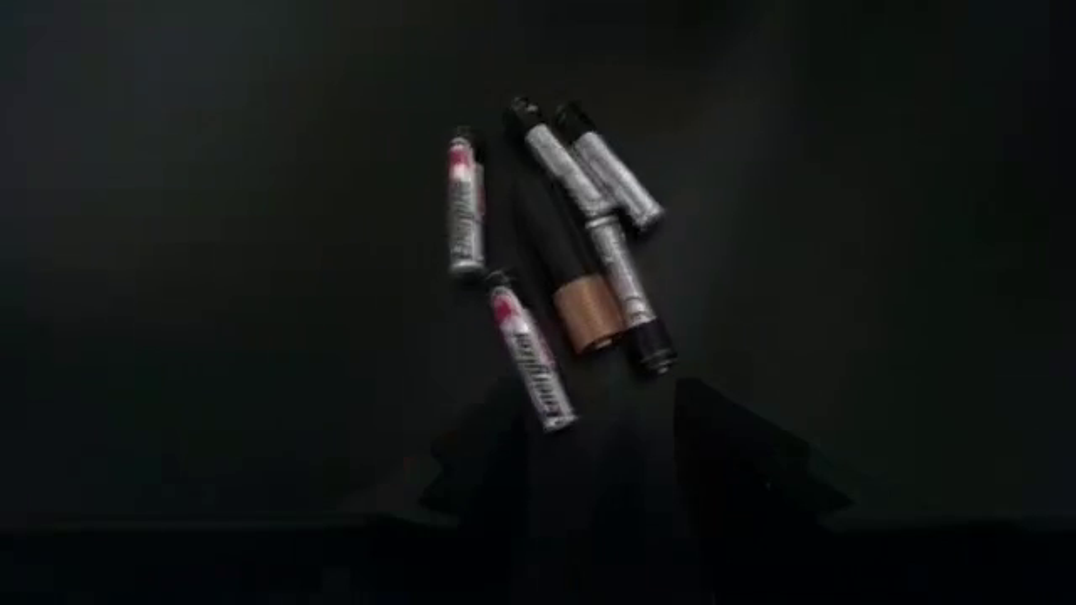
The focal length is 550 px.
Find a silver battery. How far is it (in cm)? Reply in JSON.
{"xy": [599, 160], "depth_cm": 15.0}
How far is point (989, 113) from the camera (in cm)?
16.5
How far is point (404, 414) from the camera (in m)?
0.139
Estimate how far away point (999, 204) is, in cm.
15.6
